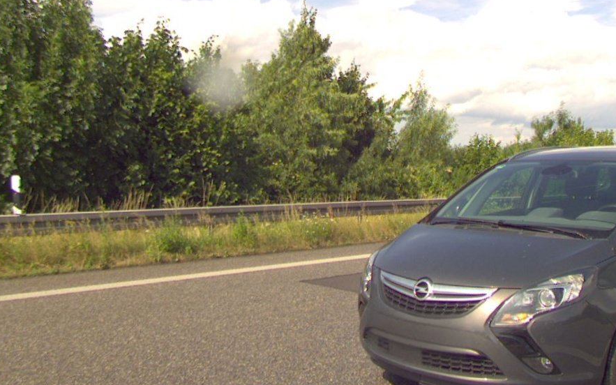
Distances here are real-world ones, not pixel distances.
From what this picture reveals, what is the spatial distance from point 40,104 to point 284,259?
5.47 metres

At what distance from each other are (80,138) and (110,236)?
3305 millimetres

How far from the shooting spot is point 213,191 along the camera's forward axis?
14986mm

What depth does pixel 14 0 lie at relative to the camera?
42.7 feet

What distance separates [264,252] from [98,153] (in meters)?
4.20

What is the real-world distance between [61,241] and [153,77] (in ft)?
18.2

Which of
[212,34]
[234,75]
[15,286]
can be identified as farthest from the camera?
[234,75]

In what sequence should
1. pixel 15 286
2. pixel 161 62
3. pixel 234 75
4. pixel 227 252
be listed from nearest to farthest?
pixel 15 286 → pixel 227 252 → pixel 161 62 → pixel 234 75

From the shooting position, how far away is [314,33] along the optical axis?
73.6 feet

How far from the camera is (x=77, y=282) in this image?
877 centimetres

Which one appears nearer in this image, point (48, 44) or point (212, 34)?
point (48, 44)

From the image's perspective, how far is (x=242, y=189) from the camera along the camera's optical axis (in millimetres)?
16889

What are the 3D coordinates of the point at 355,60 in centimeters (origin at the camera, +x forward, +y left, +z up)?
(2354, -161, 435)

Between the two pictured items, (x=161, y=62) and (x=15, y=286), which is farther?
(x=161, y=62)

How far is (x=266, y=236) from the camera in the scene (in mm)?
12514

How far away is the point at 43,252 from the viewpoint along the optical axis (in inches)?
390

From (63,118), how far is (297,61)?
36.3 feet

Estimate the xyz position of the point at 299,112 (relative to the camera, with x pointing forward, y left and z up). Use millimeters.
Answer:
(17671, 221, 1966)

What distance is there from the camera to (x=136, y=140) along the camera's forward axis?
1430cm

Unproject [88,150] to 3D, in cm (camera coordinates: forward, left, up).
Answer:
(1361, 435, 81)

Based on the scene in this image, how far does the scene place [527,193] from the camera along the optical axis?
641 centimetres

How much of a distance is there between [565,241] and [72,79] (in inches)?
426

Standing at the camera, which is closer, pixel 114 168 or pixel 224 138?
pixel 114 168
